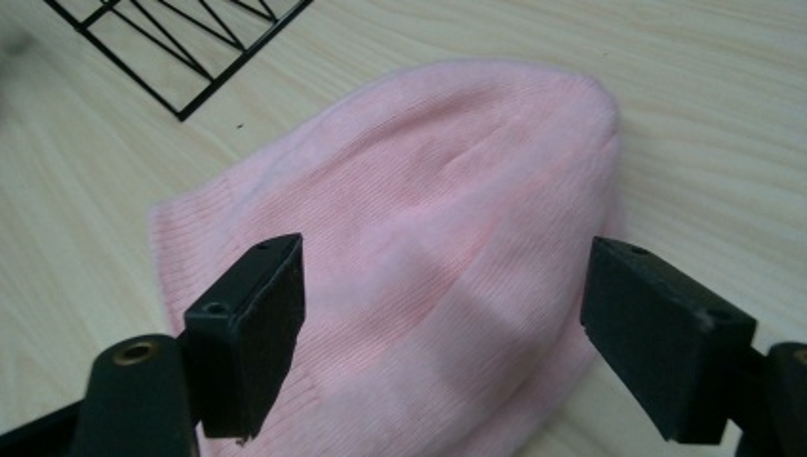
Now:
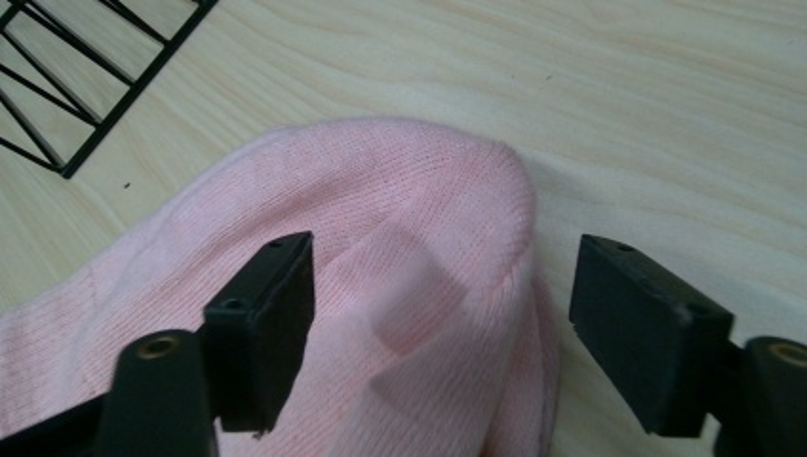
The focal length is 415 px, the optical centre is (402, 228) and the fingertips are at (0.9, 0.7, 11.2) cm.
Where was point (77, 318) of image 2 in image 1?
[216, 211]
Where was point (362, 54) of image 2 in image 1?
[451, 34]
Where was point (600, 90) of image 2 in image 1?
[646, 63]
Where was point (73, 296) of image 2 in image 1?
[211, 195]
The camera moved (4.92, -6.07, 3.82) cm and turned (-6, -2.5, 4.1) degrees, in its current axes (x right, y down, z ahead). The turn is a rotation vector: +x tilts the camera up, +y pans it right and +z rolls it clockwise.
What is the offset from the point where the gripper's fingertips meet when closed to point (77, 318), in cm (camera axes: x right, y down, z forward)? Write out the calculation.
Same point in image 1: (216, 211)
Lens distortion: small
Corrected for the turn = (216, 211) rotated by (6, 2.5, -4.1) degrees = (234, 181)
Shift in x = 234 - 77 = 157 px
Pixels from centre = 234 - 402 = -168 px
Depth = (focal length · move right - pixels from centre · move ahead) / shift = (415 · 4.92 - (-168) · 3.82) / 157 = (2041.8 - (-641.76)) / 157 = 2683.56 / 157 = 17.1 cm
Right of the camera ≈ -13.6 cm
Down from the camera ≈ 3.8 cm
From the fingertips = (right, down, depth) - fingertips = (-13.6, 3.8, 17.1) - (0.9, 0.7, 11.2) = (-14.5, 3.1, 5.9) cm
Between the fingers? no
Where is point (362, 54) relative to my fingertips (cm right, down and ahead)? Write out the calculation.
Same point in image 1: (451, 34)
Lens distortion: small
Corrected for the turn = (451, 34) rotated by (6, 2.5, -4.1) degrees = (456, -27)
Shift in x = 456 - 362 = 94 px
Pixels from centre = 456 - 402 = 54 px
Depth = (focal length · move right - pixels from centre · move ahead) / shift = (415 · 4.92 - 54 · 3.82) / 94 = (2041.8 - 206.28) / 94 = 1835.52 / 94 = 19.5 cm
Right of the camera = (x - centre x) · depth / focal length = (362 - 402) · 19.5 / 415 = -1.9 cm
Down from the camera = (y - centre y) · depth / focal length = (54 - 228) · 19.5 / 415 = -8.2 cm
From the fingertips = (right, down, depth) - fingertips = (-1.9, -8.2, 19.5) - (0.9, 0.7, 11.2) = (-2.8, -8.9, 8.3) cm
Between the fingers? no
